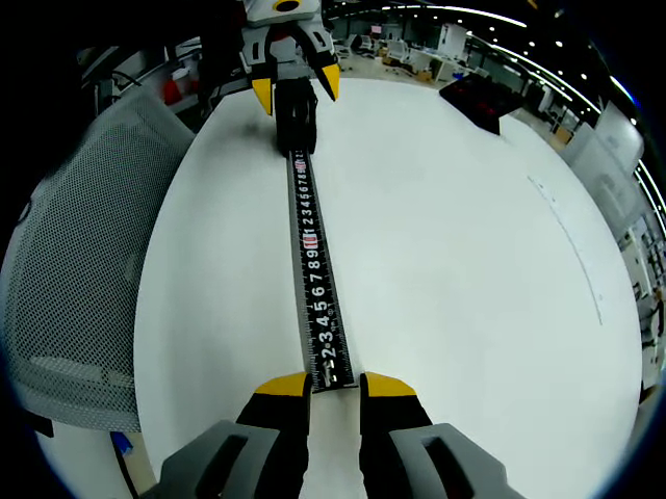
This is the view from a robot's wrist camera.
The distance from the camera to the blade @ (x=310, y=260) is 0.157 metres.
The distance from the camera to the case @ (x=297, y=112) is 0.198 metres.
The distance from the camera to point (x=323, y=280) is 0.150 metres.
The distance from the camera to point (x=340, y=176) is 0.212 metres.
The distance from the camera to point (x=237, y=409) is 0.112 metres.
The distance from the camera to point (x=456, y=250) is 0.176 metres.
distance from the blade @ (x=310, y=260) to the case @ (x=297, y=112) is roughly 0.170 metres
